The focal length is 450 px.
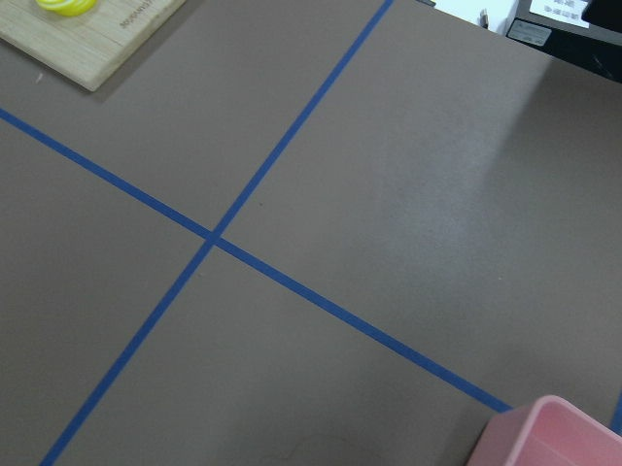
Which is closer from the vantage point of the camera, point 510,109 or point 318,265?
point 318,265

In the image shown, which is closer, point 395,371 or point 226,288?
point 395,371

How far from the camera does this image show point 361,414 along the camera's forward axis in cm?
39.3

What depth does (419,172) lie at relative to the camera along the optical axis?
0.482 meters

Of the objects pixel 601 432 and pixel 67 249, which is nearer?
pixel 601 432

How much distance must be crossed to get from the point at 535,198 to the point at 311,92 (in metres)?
0.271

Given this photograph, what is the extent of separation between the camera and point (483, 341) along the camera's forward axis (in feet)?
1.361

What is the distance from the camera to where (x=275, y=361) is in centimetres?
41.1

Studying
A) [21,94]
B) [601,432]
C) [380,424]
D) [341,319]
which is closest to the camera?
[601,432]

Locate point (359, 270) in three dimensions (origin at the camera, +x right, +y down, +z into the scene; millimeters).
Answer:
(46, 38, 442)

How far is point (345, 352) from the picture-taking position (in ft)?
1.354

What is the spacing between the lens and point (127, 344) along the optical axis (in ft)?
1.369

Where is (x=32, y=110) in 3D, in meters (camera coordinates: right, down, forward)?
(-0.323, -0.141, 0.518)

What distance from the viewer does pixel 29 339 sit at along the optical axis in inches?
16.55

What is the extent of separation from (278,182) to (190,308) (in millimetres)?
157

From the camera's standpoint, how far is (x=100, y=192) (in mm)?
477

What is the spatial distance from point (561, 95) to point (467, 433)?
1.271ft

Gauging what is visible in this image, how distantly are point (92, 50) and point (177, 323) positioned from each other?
34.5 cm

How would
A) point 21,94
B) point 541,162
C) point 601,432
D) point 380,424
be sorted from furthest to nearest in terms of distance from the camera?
point 21,94, point 541,162, point 380,424, point 601,432

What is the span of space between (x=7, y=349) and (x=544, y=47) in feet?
2.423

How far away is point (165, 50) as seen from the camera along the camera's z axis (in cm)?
54.8

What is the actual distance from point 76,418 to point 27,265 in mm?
161

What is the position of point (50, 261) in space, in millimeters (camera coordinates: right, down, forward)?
(-262, 30, 448)
